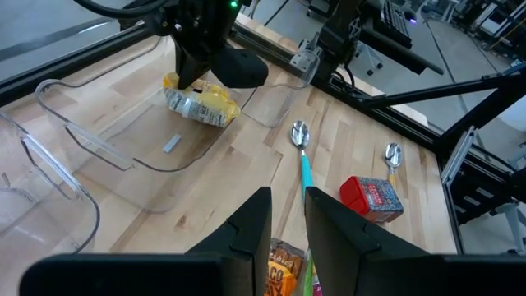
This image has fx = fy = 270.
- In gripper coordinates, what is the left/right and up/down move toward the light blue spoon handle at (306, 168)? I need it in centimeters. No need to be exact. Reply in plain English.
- To line the gripper up with the light blue spoon handle at (306, 168) in its own frame, it should move 6 cm to the right and 13 cm down.
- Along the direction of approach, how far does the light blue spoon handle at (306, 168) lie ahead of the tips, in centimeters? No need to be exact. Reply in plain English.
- Ignoring sideways offset, the light blue spoon handle at (306, 168) is ahead of the fingertips along the tool axis by 32 cm.
